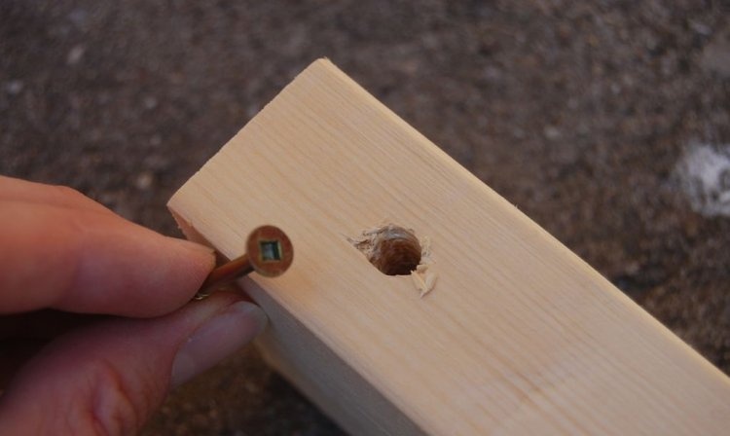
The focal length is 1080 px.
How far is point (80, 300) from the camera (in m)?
0.211
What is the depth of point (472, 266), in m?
0.198
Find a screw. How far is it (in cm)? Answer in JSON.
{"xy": [255, 258], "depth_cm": 18.8}
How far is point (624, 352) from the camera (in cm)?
19.3
